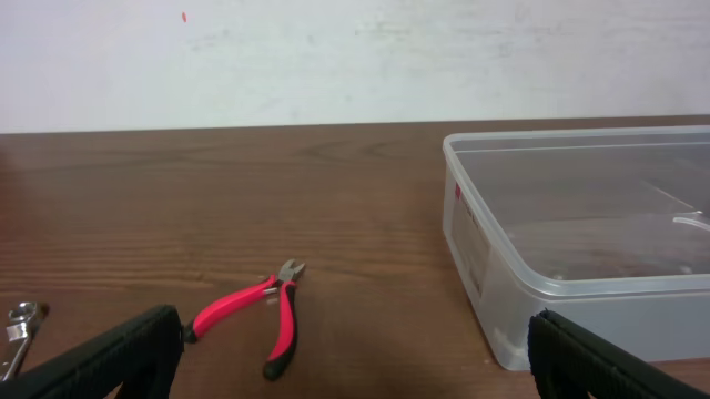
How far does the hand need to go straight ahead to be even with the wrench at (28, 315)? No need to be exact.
That'd be 14 cm.
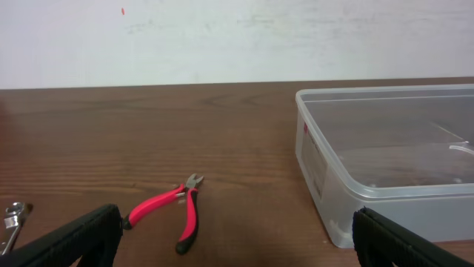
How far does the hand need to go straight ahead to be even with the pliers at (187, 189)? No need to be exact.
That'd be 18 cm.
